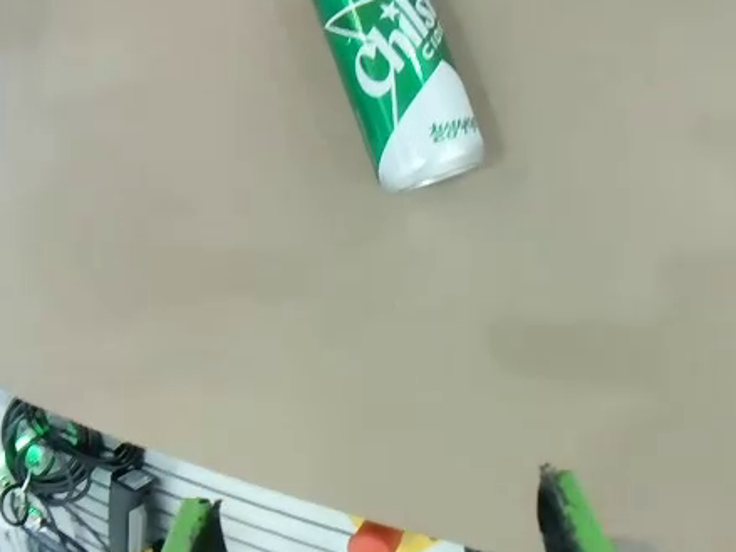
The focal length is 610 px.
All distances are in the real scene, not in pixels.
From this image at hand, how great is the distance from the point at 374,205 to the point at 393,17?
10.5 cm

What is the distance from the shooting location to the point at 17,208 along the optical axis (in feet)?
1.425

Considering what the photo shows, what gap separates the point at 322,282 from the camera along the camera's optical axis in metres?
0.343

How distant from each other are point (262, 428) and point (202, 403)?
4.9 centimetres

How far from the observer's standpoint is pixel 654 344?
278mm

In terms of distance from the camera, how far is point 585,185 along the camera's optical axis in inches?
10.87

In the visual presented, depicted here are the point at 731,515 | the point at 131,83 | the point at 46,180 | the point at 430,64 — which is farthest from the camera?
the point at 46,180

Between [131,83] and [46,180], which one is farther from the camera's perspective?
[46,180]

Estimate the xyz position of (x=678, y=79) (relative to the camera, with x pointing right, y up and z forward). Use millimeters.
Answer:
(144, 95, 248)

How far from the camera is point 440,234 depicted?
1.018 feet

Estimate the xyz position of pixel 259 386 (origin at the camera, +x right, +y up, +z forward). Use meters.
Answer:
(-0.070, -0.070, 0.377)

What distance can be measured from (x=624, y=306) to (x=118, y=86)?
1.112ft

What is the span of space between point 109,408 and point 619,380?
37.1cm

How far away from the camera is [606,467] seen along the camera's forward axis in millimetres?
300

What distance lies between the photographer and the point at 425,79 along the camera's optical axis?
251 mm

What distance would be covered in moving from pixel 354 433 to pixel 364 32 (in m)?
0.229

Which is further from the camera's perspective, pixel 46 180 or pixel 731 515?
pixel 46 180

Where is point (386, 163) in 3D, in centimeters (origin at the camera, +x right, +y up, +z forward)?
(0.8, 5.0, 26.2)

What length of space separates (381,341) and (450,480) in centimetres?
9.3

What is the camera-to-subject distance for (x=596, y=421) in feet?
0.979

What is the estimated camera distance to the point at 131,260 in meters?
0.396

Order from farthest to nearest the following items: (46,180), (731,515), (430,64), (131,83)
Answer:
(46,180), (131,83), (731,515), (430,64)
